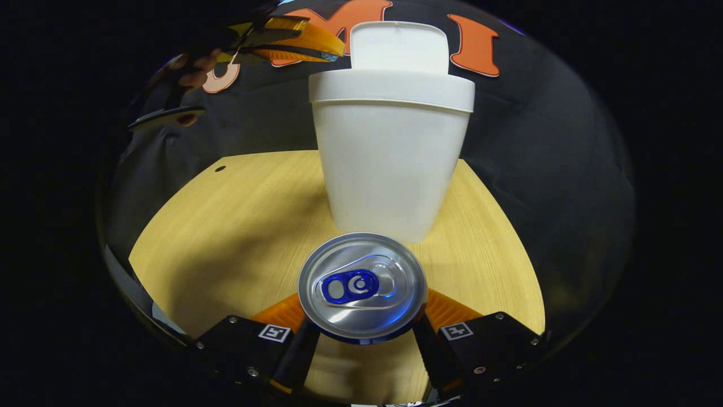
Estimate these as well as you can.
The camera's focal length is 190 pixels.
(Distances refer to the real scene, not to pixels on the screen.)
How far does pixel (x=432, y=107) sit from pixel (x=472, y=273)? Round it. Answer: 21 cm
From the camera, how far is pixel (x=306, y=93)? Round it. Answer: 40 cm
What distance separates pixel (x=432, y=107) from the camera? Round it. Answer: 12 cm
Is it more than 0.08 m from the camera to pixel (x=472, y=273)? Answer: yes
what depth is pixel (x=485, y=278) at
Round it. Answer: 18 cm
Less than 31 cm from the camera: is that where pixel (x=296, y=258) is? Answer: yes
